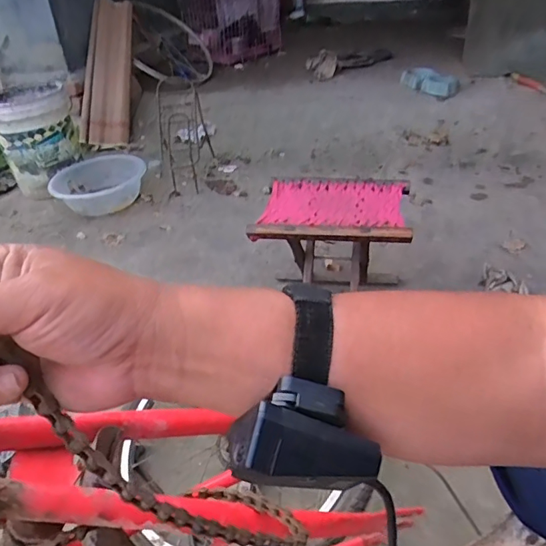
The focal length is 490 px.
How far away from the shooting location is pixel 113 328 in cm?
23.4

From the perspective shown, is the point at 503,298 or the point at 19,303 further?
the point at 503,298

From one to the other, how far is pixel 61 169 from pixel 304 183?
3.576ft

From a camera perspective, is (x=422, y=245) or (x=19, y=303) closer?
(x=19, y=303)

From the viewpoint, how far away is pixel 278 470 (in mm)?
217

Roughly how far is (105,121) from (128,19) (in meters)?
0.496

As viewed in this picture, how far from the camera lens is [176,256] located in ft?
4.783

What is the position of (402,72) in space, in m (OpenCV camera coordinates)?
(0.574, -0.887, 2.174)

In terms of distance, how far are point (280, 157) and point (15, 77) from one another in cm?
133.4

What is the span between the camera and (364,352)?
25.2cm

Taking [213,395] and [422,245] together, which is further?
[422,245]

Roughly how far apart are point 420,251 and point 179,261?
685 mm

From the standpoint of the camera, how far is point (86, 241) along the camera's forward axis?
1585mm

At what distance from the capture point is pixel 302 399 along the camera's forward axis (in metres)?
0.234

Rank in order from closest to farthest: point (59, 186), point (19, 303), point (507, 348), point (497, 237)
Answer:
1. point (19, 303)
2. point (507, 348)
3. point (497, 237)
4. point (59, 186)

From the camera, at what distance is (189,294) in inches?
10.23

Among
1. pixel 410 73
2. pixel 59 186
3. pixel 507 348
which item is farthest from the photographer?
pixel 410 73

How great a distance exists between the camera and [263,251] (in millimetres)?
1463

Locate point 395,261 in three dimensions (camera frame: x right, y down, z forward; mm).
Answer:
(334, -30, 1339)

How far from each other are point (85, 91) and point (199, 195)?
3.234 feet

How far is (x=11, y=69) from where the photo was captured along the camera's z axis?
2.260m

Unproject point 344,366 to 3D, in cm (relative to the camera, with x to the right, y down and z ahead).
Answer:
(3.6, 4.8, 25.2)

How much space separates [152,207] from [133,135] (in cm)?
71.3
